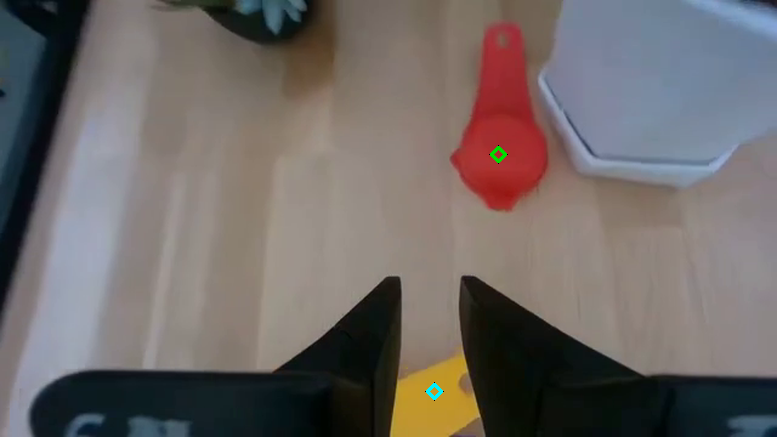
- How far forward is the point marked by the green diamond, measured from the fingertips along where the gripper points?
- 15.4 centimeters
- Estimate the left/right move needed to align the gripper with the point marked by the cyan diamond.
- right 1.1 centimeters
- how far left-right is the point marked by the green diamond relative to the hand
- right 5.7 centimeters
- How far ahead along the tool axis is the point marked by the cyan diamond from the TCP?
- 5.8 centimeters
